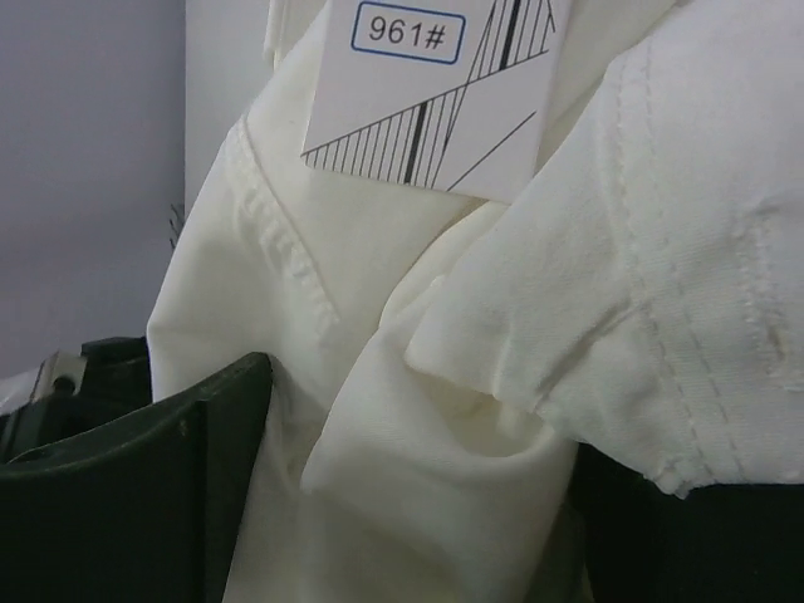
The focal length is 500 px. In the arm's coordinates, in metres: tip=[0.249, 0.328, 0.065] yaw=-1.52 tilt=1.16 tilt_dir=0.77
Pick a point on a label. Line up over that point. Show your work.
Label: at (427, 88)
Spot straight below the gripper: (406, 360)
Gap right in the image ≈ 0.031 m
Gap up in the image ≈ 0.070 m
Image right, in the arm's axes = (cos(yaw), sin(yaw)) = (cos(-1.52), sin(-1.52)) = (0.051, -0.999)
Image up, in the arm's axes = (-sin(yaw), cos(yaw)) = (0.999, 0.051)
Move = gap right × image right + gap up × image up = 0.031 × (0.051, -0.999) + 0.070 × (0.999, 0.051) = (0.072, -0.027) m
New position = tip + move = (0.249, 0.328) + (0.072, -0.027) = (0.321, 0.301) m
Length of the move = √(0.072² + (-0.027)²) = 0.077 m
Lined up to begin with (within 0.02 m)? 0.077 ≥ 0.02, so no
